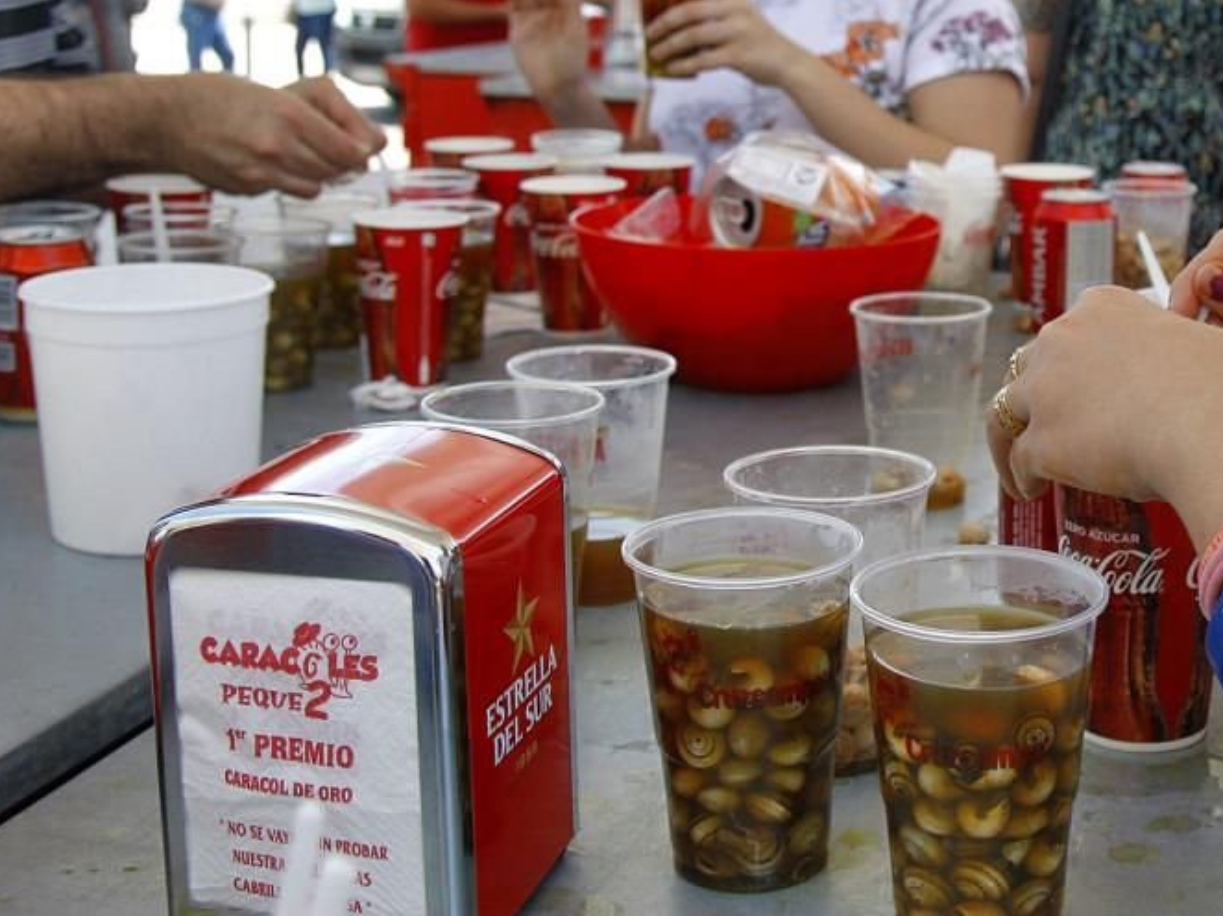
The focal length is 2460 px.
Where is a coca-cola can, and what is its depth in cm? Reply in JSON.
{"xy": [1140, 623], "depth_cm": 87.1}
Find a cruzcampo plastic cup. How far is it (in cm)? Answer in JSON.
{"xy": [743, 686], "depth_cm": 79.4}
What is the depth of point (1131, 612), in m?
0.87
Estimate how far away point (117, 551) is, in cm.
103.4
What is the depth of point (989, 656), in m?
0.78
